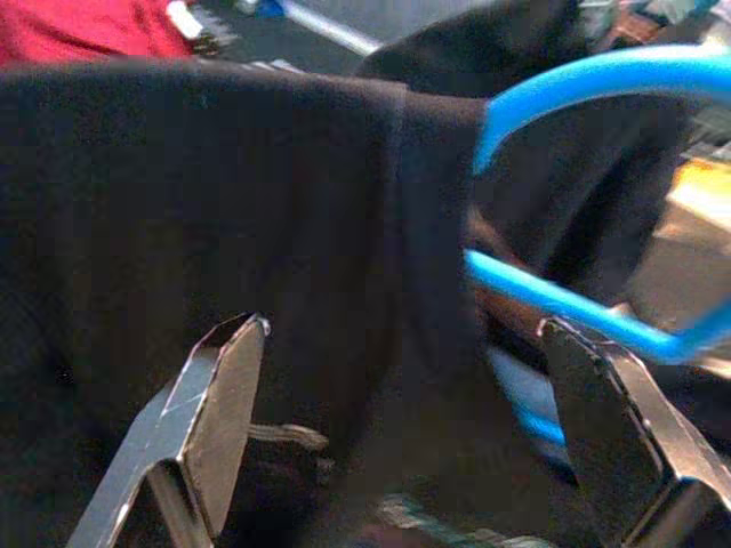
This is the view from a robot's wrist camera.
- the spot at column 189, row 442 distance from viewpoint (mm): 67
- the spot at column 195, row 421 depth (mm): 70
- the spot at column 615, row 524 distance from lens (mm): 75
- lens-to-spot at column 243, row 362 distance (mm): 93
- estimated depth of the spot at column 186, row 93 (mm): 99
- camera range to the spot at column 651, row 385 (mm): 78
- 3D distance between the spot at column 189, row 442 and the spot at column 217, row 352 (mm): 20
